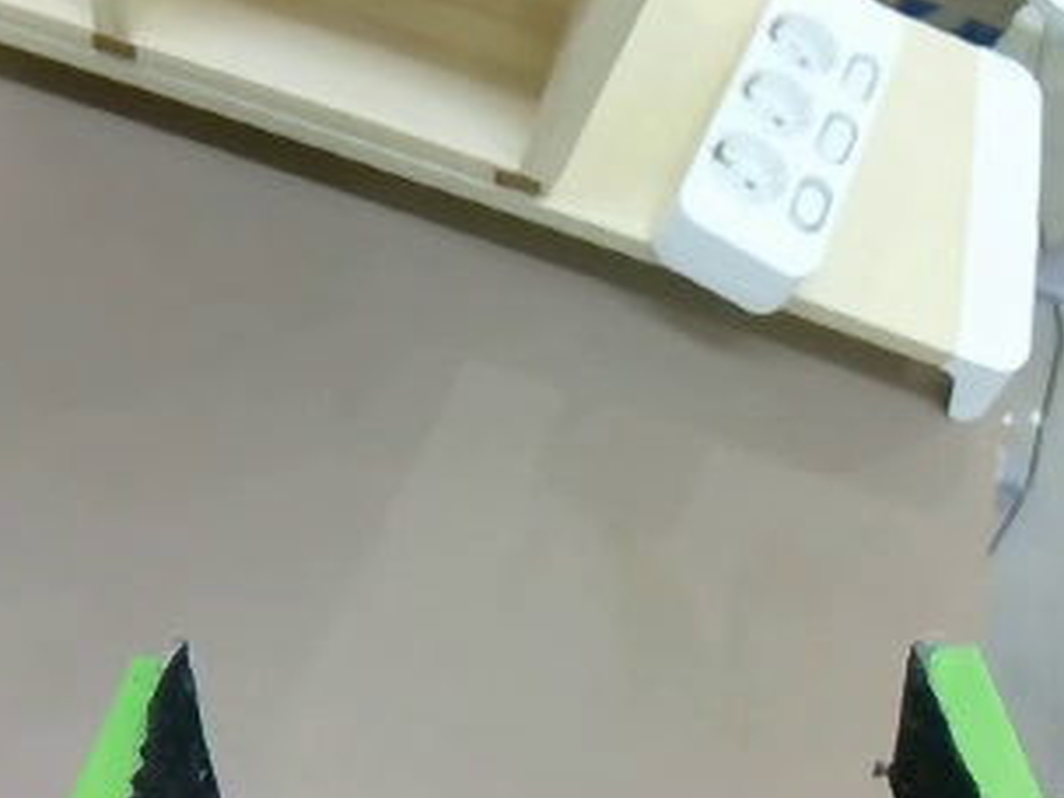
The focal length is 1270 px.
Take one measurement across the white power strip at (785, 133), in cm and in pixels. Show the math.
Physical span ≈ 6.9 cm
Endpoints: (719, 102), (854, 167)
Span in pixels = sqrt((854 - 719)^2 + (167 - 102)^2) = 150 px
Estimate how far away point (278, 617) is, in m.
0.515
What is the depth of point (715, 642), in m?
0.553
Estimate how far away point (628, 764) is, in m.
0.522
